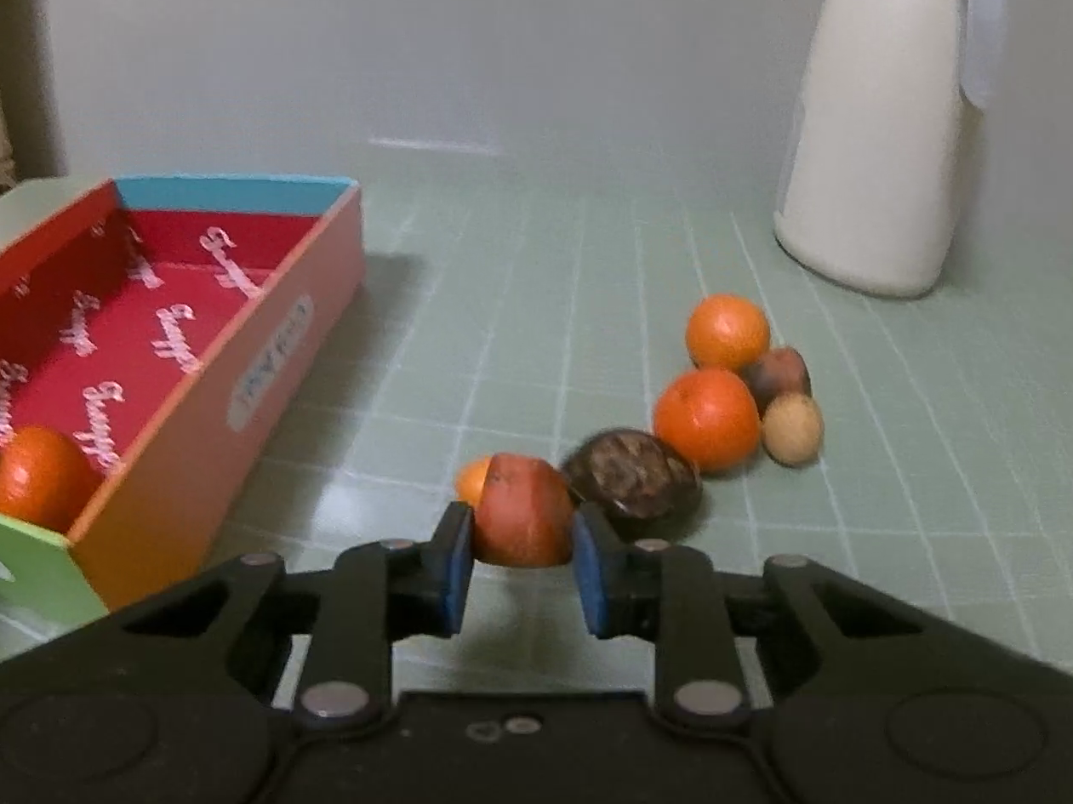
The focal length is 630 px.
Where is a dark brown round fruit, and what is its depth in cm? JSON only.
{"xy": [626, 471], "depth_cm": 19.0}
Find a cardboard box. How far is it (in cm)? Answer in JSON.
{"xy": [158, 322], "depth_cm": 28.0}
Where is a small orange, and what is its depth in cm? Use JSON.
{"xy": [726, 329], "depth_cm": 26.0}
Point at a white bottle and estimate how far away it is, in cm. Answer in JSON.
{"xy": [910, 25], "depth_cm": 26.3}
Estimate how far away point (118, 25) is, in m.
0.44
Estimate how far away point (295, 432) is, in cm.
23.2
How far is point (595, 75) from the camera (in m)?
0.44
